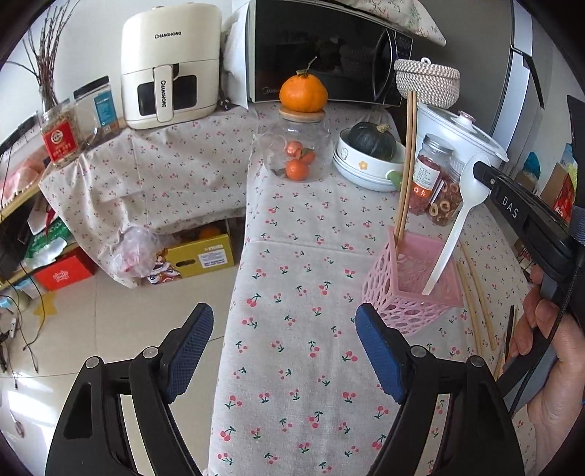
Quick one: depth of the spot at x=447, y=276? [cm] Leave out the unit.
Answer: 17.7
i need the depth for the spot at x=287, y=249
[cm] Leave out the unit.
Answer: 30.4
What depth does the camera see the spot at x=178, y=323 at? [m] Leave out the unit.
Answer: 0.532
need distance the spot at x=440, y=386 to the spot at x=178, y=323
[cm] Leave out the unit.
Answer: 60.8
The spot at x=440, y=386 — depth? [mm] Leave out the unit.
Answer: 54
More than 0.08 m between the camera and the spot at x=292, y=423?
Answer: yes
